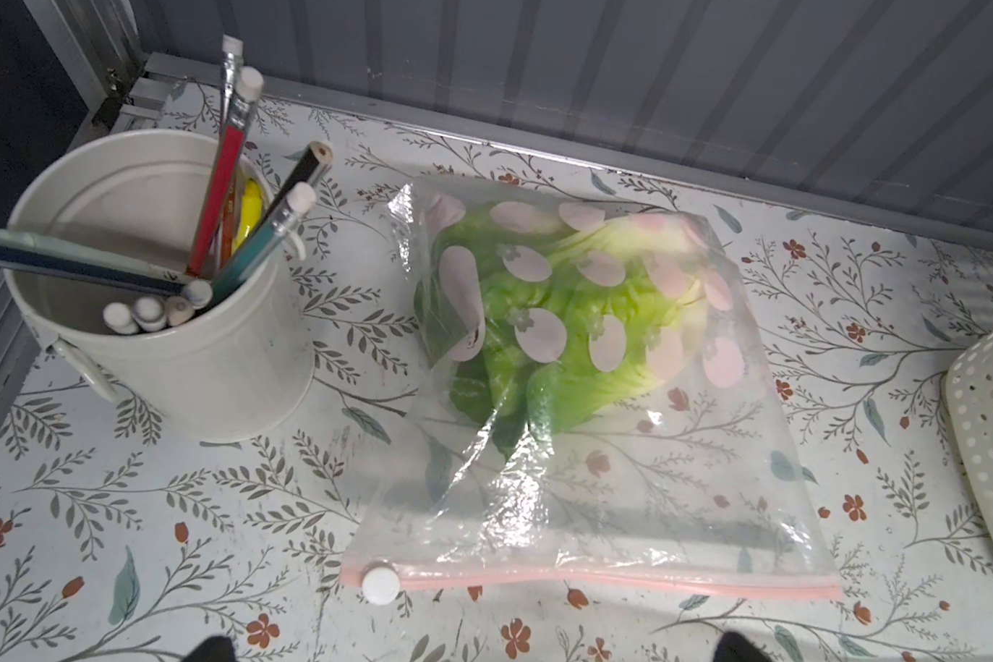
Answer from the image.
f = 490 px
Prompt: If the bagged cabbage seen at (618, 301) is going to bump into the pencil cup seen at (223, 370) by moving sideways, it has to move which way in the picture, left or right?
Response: Left

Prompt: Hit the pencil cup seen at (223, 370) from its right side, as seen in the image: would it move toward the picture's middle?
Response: No

